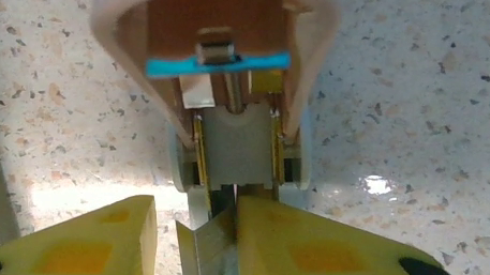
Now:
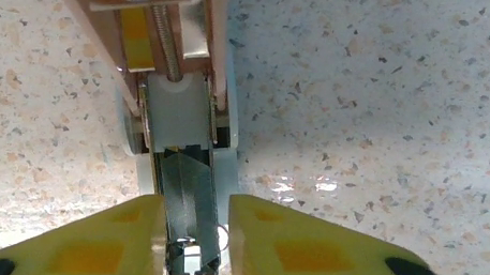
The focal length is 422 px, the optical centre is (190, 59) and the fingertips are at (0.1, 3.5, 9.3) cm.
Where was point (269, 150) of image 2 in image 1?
[342, 179]
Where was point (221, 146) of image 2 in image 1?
[287, 181]
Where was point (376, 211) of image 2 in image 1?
[470, 254]
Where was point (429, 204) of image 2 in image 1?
out of view
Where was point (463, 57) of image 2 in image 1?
out of view
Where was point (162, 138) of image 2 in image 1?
[219, 175]
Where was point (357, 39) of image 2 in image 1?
[455, 52]
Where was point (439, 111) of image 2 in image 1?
out of view
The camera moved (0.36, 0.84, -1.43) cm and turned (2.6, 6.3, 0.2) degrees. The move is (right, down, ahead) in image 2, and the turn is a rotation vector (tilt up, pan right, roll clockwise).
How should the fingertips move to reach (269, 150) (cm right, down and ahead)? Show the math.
Match in image 1: (342, 179)
Lens distortion: small
Corrected for the turn = (342, 179) rotated by (-2.6, -6.3, -0.2) degrees = (294, 195)
Disparity in y = 195 − 150 = 45 px
Pixels from centre = 195 − 59 = 136 px
Depth = (focal length × move down − pixels from centre × move ahead) ÷ disparity = (422 × 0.84 − 136 × (-1.43)) ÷ 45 = (354.48 − (-194.48)) ÷ 45 = 548.96 ÷ 45 = 12.2 cm
Right of the camera = (x − centre x) × depth ÷ focal length = (269 − 190) × 12.2 ÷ 422 = 2.3 cm
Down from the camera = (y − centre y) × depth ÷ focal length = (150 − 59) × 12.2 ÷ 422 = 2.6 cm
From the fingertips = (right, down, depth) − fingertips = (2.3, 2.6, 12.2) − (0.1, 3.5, 9.3) = (2.2, -0.9, 2.9) cm
Would closing now pinch that exact spot? no
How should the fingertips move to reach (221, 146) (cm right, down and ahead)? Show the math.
Match in image 1: (287, 181)
Lens distortion: small
Corrected for the turn = (287, 181) rotated by (-2.6, -6.3, -0.2) degrees = (241, 199)
Disparity in y = 199 − 146 = 53 px
Pixels from centre = 199 − 59 = 140 px
Depth = (focal length × move down − pixels from centre × move ahead) ÷ disparity = (422 × 0.84 − 140 × (-1.43)) ÷ 53 = (354.48 − (-200.2)) ÷ 53 = 554.68 ÷ 53 = 10.5 cm
Right of the camera = (x − centre x) × depth ÷ focal length = (221 − 190) × 10.5 ÷ 422 = 0.8 cm
Down from the camera = (y − centre y) × depth ÷ focal length = (146 − 59) × 10.5 ÷ 422 = 2.2 cm
From the fingertips = (right, down, depth) − fingertips = (0.8, 2.2, 10.5) − (0.1, 3.5, 9.3) = (0.7, -1.3, 1.2) cm
Would closing now pinch that exact spot? no
